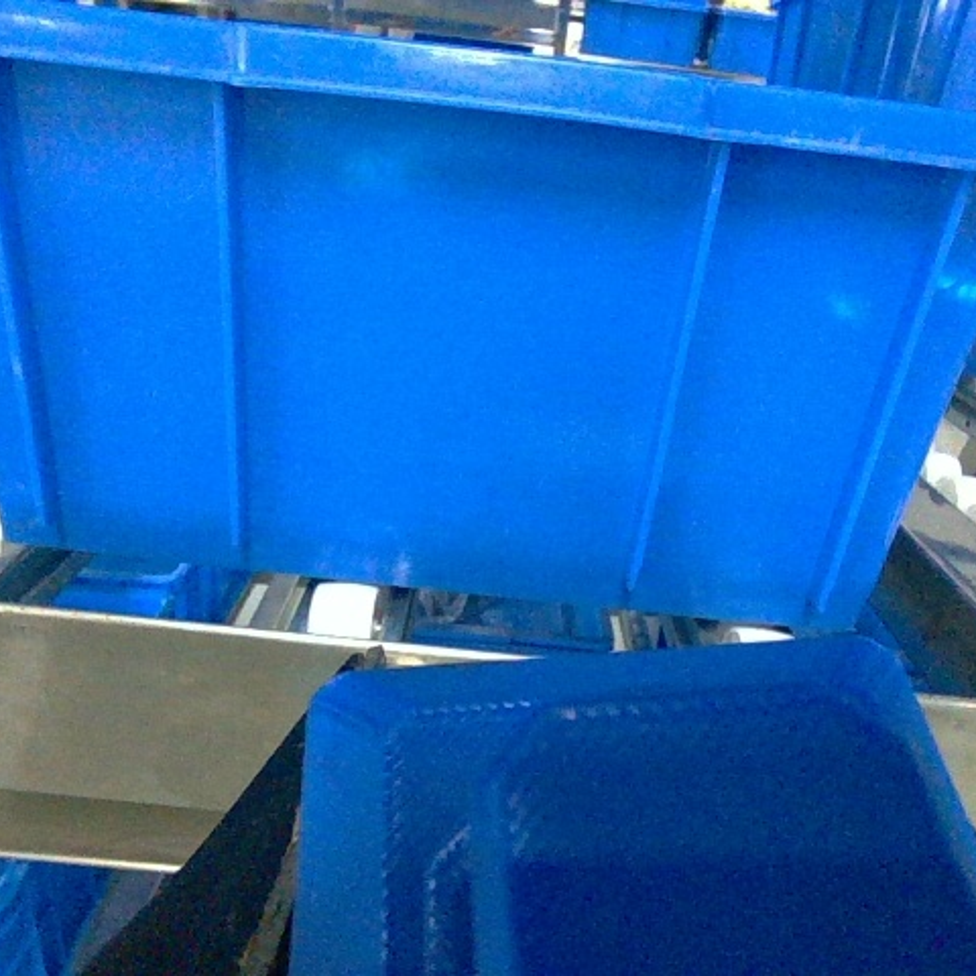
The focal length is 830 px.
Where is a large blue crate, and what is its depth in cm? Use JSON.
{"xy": [436, 324], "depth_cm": 24.3}
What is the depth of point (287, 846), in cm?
7.0
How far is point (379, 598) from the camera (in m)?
0.28
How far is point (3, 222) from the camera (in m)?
0.23
